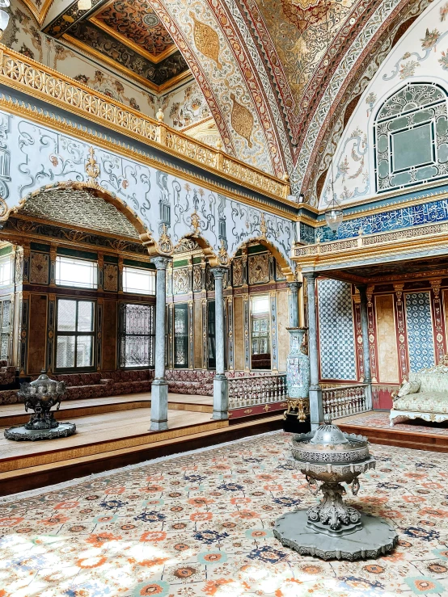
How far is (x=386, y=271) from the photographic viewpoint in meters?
8.86

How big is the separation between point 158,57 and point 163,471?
971 centimetres

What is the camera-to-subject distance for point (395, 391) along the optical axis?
27.6ft

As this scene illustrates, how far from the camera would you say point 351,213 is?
10000 millimetres

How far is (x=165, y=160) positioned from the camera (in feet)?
23.9

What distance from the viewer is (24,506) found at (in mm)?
4457

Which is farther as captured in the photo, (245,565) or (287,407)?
(287,407)

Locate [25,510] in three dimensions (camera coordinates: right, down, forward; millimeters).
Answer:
(-1931, 2061, 4363)

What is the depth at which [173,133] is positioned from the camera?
7484 mm

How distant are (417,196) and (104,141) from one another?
6228 millimetres

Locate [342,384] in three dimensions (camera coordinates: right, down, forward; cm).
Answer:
(260, 190, 985)

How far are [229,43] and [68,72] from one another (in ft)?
12.0

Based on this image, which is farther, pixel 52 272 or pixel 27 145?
pixel 52 272

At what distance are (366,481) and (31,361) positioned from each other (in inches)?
309

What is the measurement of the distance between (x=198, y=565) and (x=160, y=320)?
4.32 m

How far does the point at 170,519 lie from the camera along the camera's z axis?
4.05 meters

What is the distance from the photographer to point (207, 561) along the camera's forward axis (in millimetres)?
3219

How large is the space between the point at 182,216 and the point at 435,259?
4351 mm

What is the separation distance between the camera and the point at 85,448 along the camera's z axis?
5.87 metres

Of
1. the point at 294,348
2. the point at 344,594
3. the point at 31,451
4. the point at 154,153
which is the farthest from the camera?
the point at 294,348

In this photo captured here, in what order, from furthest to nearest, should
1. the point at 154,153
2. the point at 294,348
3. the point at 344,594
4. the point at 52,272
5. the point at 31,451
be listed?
the point at 52,272 > the point at 294,348 > the point at 154,153 > the point at 31,451 > the point at 344,594

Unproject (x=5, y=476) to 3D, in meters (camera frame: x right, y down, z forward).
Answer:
(-2.37, 1.93, 4.87)

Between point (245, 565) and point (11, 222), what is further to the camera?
point (11, 222)
